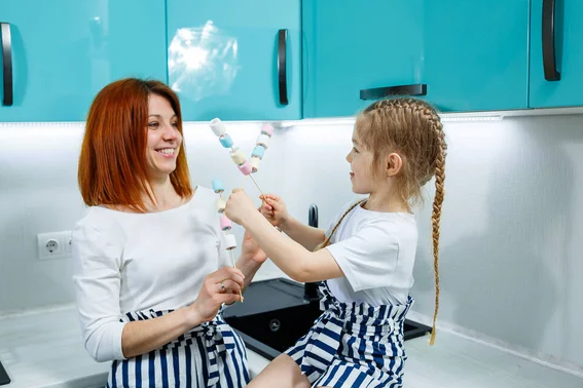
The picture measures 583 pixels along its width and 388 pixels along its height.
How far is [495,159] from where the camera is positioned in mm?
1569

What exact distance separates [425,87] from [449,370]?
0.66 m

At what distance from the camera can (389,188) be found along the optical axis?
1259mm

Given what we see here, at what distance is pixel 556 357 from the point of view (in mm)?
1461

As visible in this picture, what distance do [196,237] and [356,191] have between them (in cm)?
35

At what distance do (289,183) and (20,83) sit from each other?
1.10 m

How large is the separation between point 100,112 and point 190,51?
464 millimetres

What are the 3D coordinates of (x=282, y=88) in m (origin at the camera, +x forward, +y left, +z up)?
(1.74, 0.03, 0.30)

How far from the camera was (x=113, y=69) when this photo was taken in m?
1.52

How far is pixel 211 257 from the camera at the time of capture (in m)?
1.31

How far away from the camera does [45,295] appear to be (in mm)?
1855

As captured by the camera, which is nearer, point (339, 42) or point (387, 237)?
point (387, 237)

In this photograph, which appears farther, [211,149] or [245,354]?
[211,149]

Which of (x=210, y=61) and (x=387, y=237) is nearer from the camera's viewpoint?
(x=387, y=237)

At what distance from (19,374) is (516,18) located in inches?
50.8

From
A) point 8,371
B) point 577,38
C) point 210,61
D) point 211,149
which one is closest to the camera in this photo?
point 577,38

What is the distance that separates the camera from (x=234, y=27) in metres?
1.69

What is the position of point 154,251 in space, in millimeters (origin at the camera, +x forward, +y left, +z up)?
(1219, 274, -116)

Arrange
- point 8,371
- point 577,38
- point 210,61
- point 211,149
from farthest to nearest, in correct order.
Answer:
point 211,149 > point 210,61 > point 8,371 > point 577,38

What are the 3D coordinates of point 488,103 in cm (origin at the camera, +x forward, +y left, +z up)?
(123, -40, 18)

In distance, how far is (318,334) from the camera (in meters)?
1.28

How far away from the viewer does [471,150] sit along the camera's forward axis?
163 cm

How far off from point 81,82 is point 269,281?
41.0 inches
